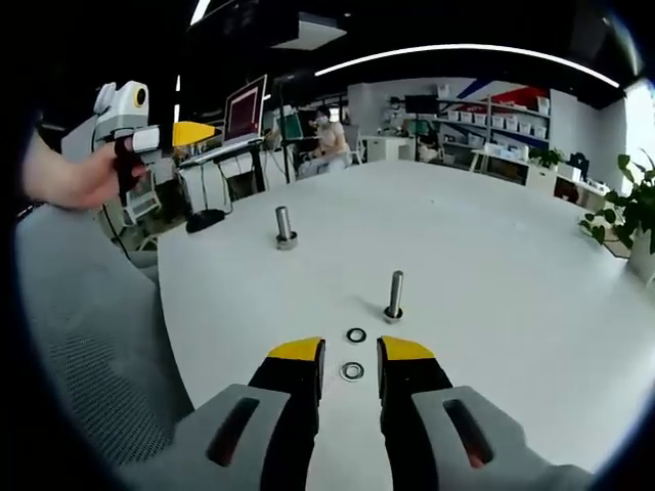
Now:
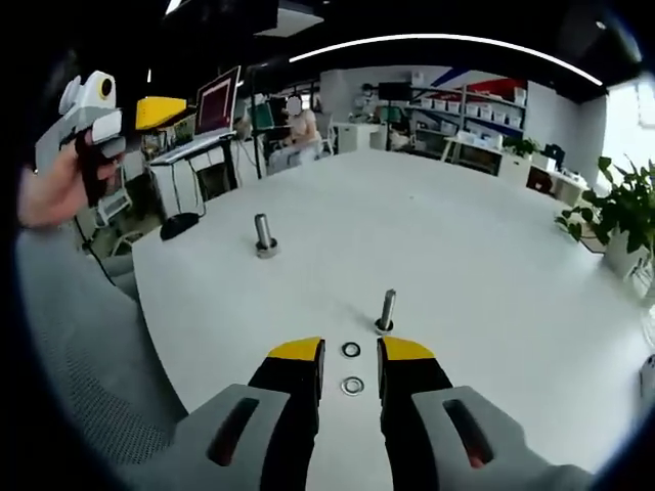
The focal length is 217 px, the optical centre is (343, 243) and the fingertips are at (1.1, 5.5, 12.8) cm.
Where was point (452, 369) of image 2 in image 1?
[454, 368]
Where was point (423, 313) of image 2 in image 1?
[433, 305]
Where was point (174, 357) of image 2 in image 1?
[186, 348]
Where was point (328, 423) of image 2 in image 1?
[329, 420]
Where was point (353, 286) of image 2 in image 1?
[365, 278]
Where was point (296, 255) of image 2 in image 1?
[314, 249]
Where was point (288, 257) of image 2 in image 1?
[306, 251]
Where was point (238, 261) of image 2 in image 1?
[258, 253]
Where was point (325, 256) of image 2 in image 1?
[342, 250]
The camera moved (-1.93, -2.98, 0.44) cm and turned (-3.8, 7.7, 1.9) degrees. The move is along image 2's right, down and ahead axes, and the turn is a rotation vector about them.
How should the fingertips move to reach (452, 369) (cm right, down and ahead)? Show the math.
In image 1: (454, 368)
Lens distortion: too large to triangulate
Depth by eye ~ 17.0 cm
Right of the camera ~ 10.9 cm
Down from the camera ~ 12.7 cm
Offset = (right, down, depth) - fingertips = (10.9, 12.7, 17.0) - (1.1, 5.5, 12.8) = (9.8, 7.2, 4.2) cm
Between the fingers? no
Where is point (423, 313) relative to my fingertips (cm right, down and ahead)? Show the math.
In image 1: (433, 305)
Lens distortion: small
Corrected for the turn = (433, 305) rotated by (3.8, -7.7, -1.9) degrees = (401, 285)
Parallax in y = 285 - 313 = -28 px
Pixels from centre = 285 - 243 = 42 px
Depth = (focal length * move down - pixels from centre * move ahead) / parallax = (217 * (-2.98) - 42 * 0.44) / (-28) = (-646.66 - 18.48) / (-28) = -665.14 / (-28) = 23.8 cm
Right of the camera ~ 9.5 cm
Down from the camera ~ 8.4 cm
Offset = (right, down, depth) - fingertips = (9.5, 8.4, 23.8) - (1.1, 5.5, 12.8) = (8.4, 2.9, 11.0) cm
Between the fingers? no
